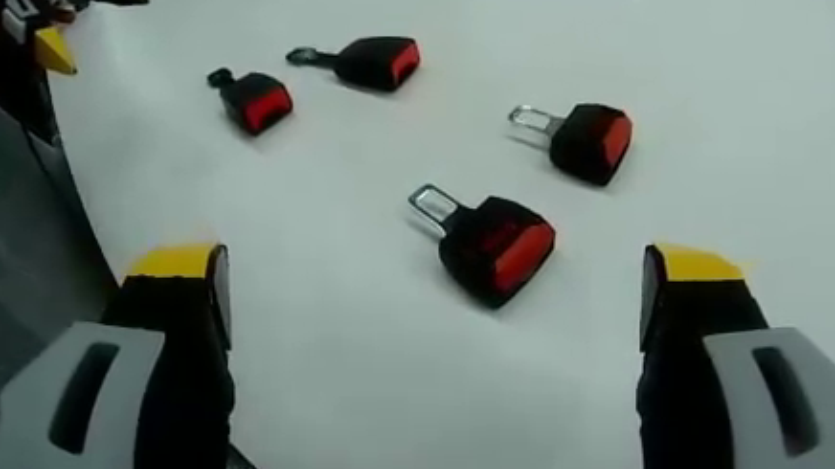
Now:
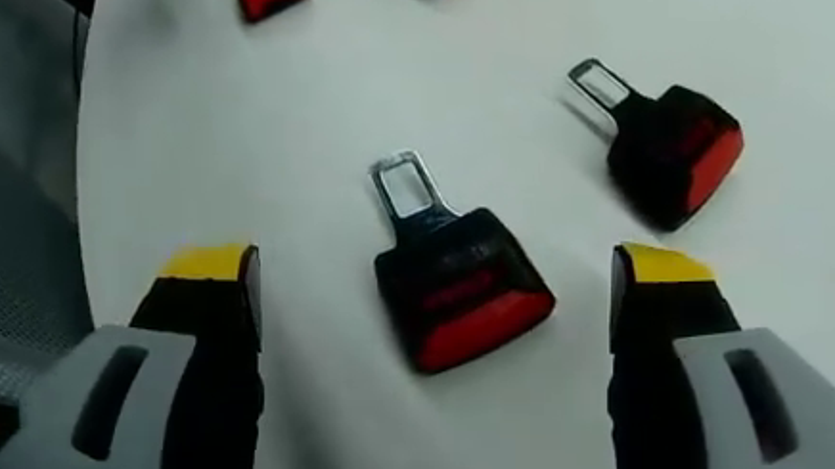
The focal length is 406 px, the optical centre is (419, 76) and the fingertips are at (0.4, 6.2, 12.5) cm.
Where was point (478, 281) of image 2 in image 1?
[509, 229]
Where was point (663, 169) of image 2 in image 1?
[584, 145]
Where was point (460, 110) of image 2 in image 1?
[444, 157]
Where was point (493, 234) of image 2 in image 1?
[505, 205]
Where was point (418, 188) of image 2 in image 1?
[444, 200]
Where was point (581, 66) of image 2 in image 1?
[514, 111]
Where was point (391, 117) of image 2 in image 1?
[394, 175]
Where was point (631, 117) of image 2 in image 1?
[556, 127]
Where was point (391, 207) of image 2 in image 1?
[431, 218]
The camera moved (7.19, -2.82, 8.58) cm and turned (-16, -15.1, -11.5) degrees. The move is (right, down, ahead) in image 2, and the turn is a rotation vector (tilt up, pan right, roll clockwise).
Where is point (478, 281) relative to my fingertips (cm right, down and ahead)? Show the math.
Match in image 1: (509, 229)
Lens distortion: large, but it has little effect on this depth
Corrected for the turn = (509, 229) rotated by (16, 15.1, 11.5) degrees = (597, 142)
Shift in y = 142 − 281 = -139 px
Pixels from centre = 142 − 76 = 66 px
Depth = (focal length × move down − pixels from centre × move ahead) / shift = (406 × (-2.82) − 66 × 8.58) / (-139) = (-1144.92 − 566.28) / (-139) = -1711.2 / (-139) = 12.3 cm
Right of the camera ≈ 2.0 cm
Down from the camera ≈ 6.9 cm
From the fingertips = (right, down, depth) − fingertips = (2.0, 6.9, 12.3) − (0.4, 6.2, 12.5) = (1.6, 0.7, -0.2) cm
Between the fingers? yes
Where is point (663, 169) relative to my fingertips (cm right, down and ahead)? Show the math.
Match in image 1: (584, 145)
Lens distortion: large, but it has little effect on this depth
Corrected for the turn = (584, 145) rotated by (16, 15.1, 11.5) degrees = (713, 80)
Shift in y = 80 − 169 = -89 px
Pixels from centre = 80 − 76 = 4 px
Depth = (focal length × move down − pixels from centre × move ahead) / shift = (406 × (-2.82) − 4 × 8.58) / (-89) = (-1144.92 − 34.32) / (-89) = -1179.24 / (-89) = 13.2 cm
Right of the camera ≈ 9.4 cm
Down from the camera ≈ 3.5 cm
From the fingertips = (right, down, depth) − fingertips = (9.4, 3.5, 13.2) − (0.4, 6.2, 12.5) = (9.0, -2.7, 0.7) cm
Between the fingers? no
